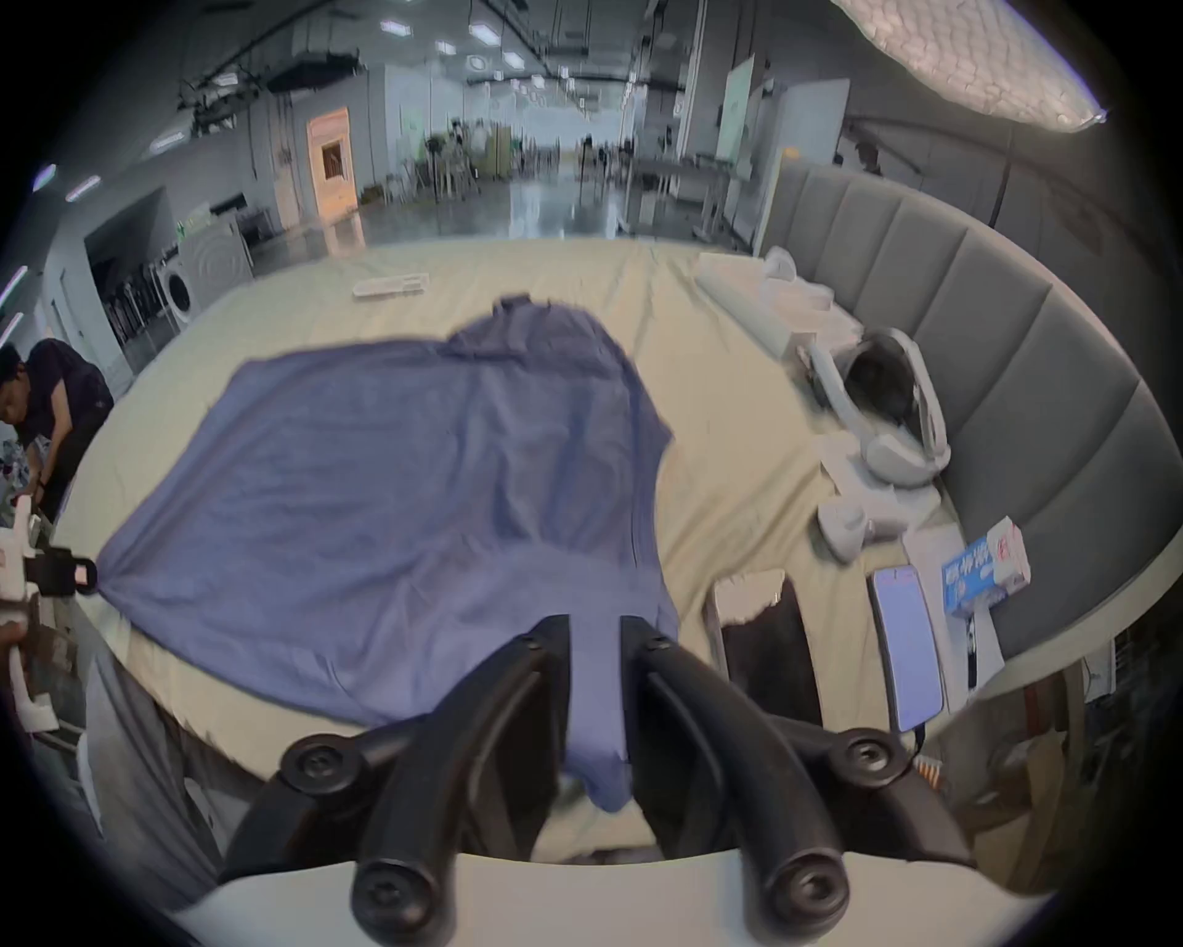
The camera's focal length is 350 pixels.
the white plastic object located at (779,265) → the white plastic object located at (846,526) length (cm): 45
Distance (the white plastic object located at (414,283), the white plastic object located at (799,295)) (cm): 71
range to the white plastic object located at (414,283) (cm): 56
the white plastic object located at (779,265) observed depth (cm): 47
